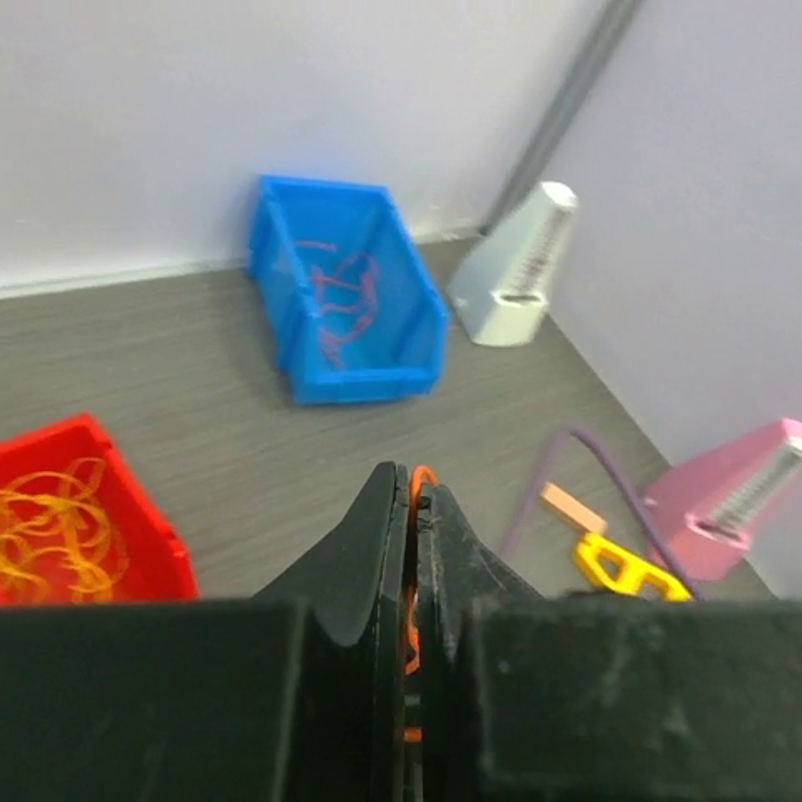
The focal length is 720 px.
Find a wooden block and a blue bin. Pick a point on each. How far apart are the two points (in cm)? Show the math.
Wooden block: pixel (572, 510), depth ≈ 77.3 cm
Blue bin: pixel (356, 309), depth ≈ 83.5 cm
Difference across the image ≈ 32.5 cm
Depth difference = 83.5 - 77.3 = 6.2 cm
Straight-line distance = sqrt(difference across the image^2 + depth difference^2) = sqrt(32.5^2 + 6.2^2) = 33.1 cm
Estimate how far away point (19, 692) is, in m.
0.032
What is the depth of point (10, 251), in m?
0.673
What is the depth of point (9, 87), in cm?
56.1
